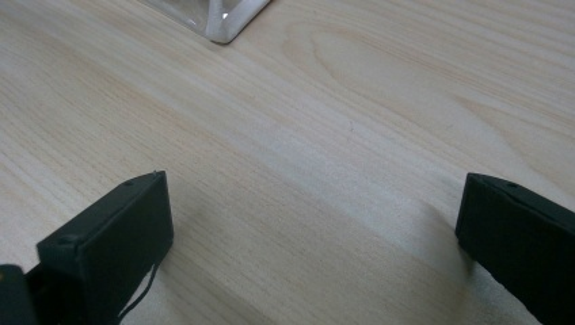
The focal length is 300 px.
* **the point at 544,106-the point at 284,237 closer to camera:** point at 284,237
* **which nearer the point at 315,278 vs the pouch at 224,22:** point at 315,278
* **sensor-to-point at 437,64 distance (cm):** 13.1
